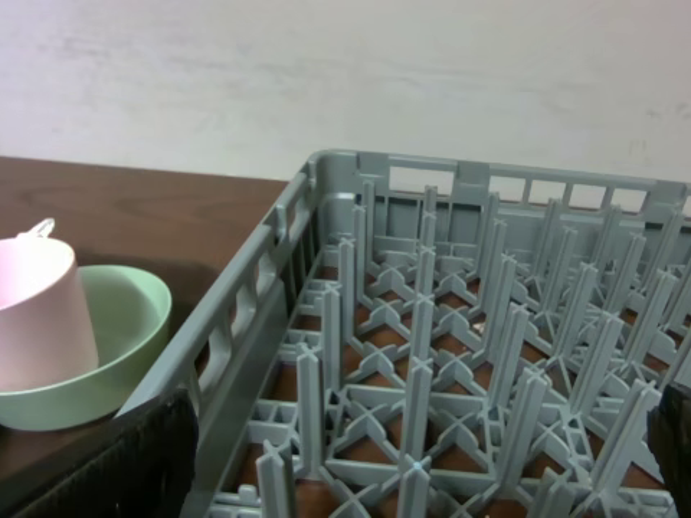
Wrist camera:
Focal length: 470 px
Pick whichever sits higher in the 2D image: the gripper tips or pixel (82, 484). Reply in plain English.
In the 2D image, the gripper tips appear higher than pixel (82, 484).
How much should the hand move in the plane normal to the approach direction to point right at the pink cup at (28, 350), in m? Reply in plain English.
To center the pink cup at (28, 350) on the tool axis, the gripper moves 0.204 metres to the left and 0.074 metres down.
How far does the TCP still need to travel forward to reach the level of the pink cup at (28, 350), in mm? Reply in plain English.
Along the tool axis, the pink cup at (28, 350) sits beyond the tool tip by 127 millimetres.
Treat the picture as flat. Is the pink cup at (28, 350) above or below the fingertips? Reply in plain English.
In the picture, the pink cup at (28, 350) is above the fingertips.
